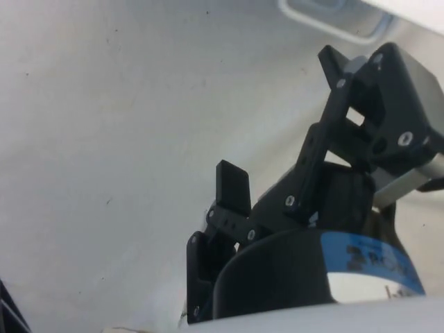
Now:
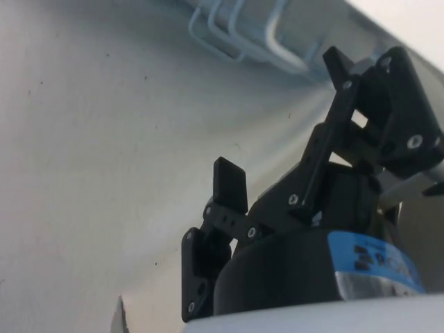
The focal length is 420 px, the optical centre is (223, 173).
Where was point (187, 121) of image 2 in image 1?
[250, 51]
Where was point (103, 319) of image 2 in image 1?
[194, 229]
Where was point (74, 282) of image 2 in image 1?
[167, 199]
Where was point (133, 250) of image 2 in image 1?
[212, 172]
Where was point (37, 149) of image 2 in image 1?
[122, 90]
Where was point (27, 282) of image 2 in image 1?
[130, 200]
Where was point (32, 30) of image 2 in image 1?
out of view
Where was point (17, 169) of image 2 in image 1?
[108, 109]
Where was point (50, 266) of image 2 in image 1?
[146, 187]
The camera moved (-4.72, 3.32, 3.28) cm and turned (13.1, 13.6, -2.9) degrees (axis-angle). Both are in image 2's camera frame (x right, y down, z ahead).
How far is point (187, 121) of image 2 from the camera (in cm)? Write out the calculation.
Same point in image 1: (250, 51)
Lens distortion: small
With the camera's turn undone = (250, 51) rotated by (-13.1, -13.6, 2.9) degrees = (154, 149)
Disparity in x = 154 - 187 = -33 px
Pixels from centre = 154 - 223 = -69 px
Depth = (focal length * move right - pixels from centre * move ahead) / disparity = (420 * (-4.72) - (-69) * 3.28) / (-33) = (-1982.4 - (-226.32)) / (-33) = -1756.08 / (-33) = 53.2 cm
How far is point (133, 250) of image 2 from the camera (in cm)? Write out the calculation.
Same point in image 1: (212, 172)
Lens distortion: small
With the camera's turn undone = (212, 172) rotated by (-13.1, -13.6, 2.9) degrees = (105, 269)
Disparity in x = 105 - 133 = -28 px
Pixels from centre = 105 - 223 = -118 px
Depth = (focal length * move right - pixels from centre * move ahead) / disparity = (420 * (-4.72) - (-118) * 3.28) / (-28) = (-1982.4 - (-387.04)) / (-28) = -1595.36 / (-28) = 57.0 cm
